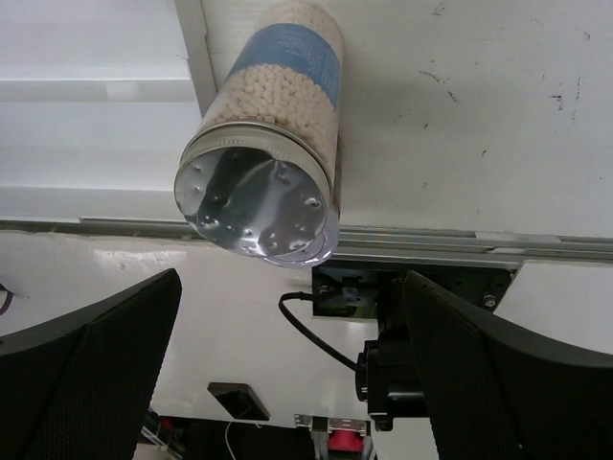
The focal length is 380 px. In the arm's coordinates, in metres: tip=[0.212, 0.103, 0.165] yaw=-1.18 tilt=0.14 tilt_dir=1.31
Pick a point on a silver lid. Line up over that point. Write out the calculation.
Silver lid: at (252, 201)
Where the gripper would land: (294, 258)
Error right in the picture ≈ -0.014 m
Error up in the picture ≈ 0.031 m
Picture right, in the arm's axes = (cos(yaw), sin(yaw)) = (cos(-1.18), sin(-1.18)) = (0.381, -0.925)
Picture up, in the arm's axes = (-sin(yaw), cos(yaw)) = (0.925, 0.381)
Move = error right * picture right + error up * picture up = -0.014 * (0.381, -0.925) + 0.031 * (0.925, 0.381) = (0.023, 0.025) m
Goal = tip + move = (0.212, 0.103) + (0.023, 0.025) = (0.235, 0.128) m
Distance to move = sqrt(0.023^2 + 0.025^2) = 0.034 m
Lined up before moving (within 0.02 m)? 0.034 >= 0.02, so no
